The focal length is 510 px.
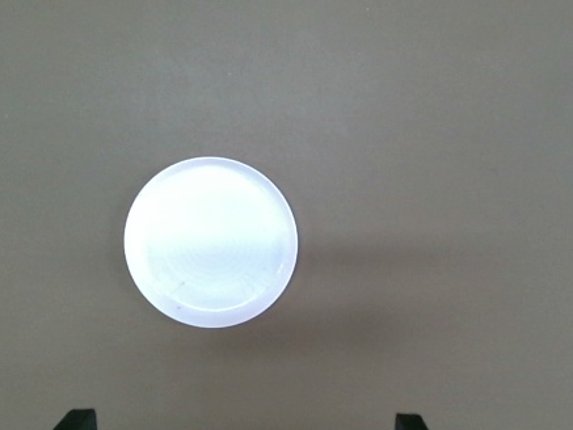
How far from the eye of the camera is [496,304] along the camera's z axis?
1.897 ft

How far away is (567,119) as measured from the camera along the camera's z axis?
22.23 inches

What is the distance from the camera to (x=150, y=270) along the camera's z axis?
1.821 feet

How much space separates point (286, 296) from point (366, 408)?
0.538ft

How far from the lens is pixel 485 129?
56.2cm

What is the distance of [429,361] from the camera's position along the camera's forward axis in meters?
0.58

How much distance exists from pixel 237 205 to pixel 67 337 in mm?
245

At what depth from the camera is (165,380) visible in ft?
1.88

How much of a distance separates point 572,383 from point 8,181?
683mm

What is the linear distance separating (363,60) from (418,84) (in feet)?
0.21

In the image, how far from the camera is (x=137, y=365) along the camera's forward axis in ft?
1.87

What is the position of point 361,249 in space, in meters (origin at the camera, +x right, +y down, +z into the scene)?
(0.084, 0.039, 0.568)

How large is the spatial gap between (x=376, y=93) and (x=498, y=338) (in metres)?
0.31

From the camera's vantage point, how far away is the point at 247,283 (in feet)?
1.85

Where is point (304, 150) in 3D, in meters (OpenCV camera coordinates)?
(0.020, -0.070, 0.557)

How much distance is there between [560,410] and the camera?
0.59 metres

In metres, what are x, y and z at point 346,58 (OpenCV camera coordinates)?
(0.064, -0.167, 0.550)

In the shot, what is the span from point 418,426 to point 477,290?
1.575 feet
